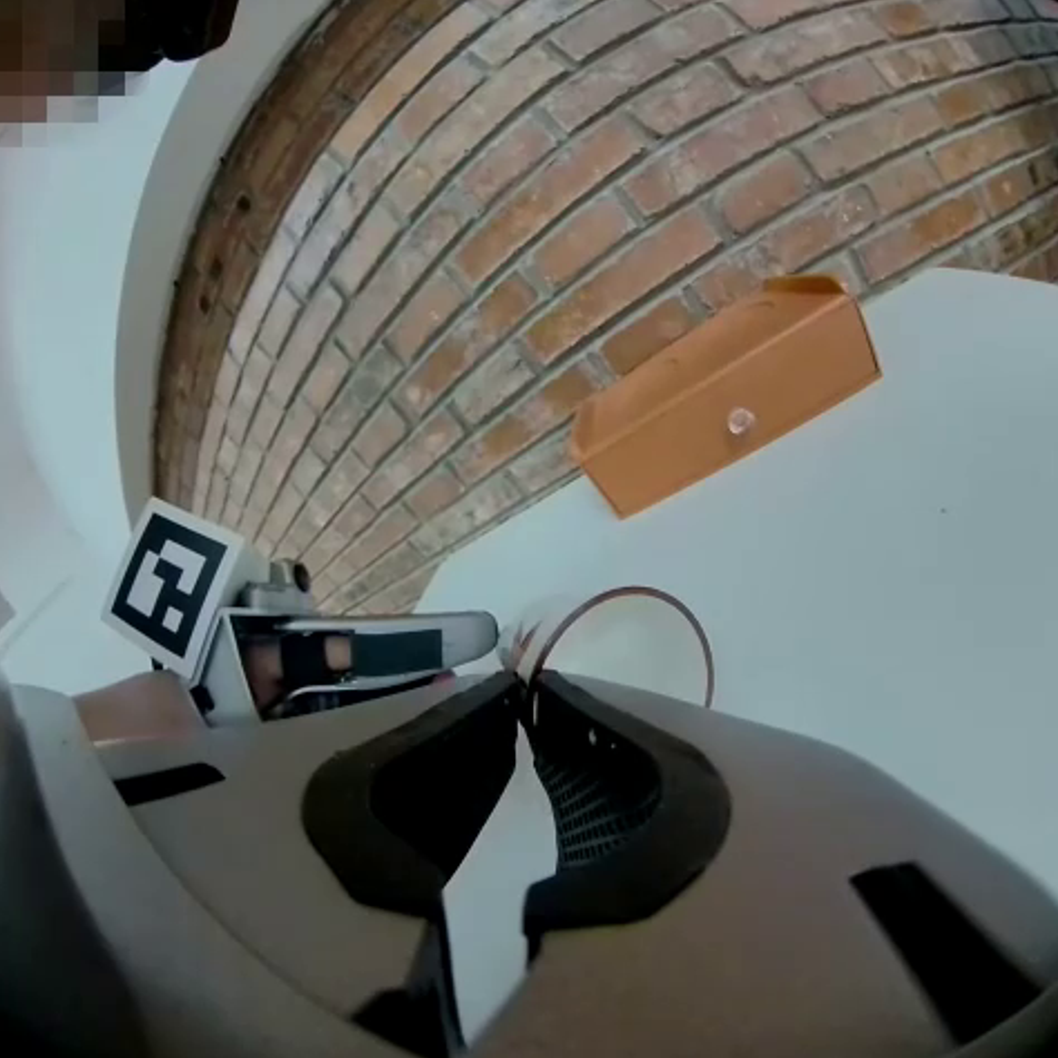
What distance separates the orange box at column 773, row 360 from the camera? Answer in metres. approx. 0.187 metres
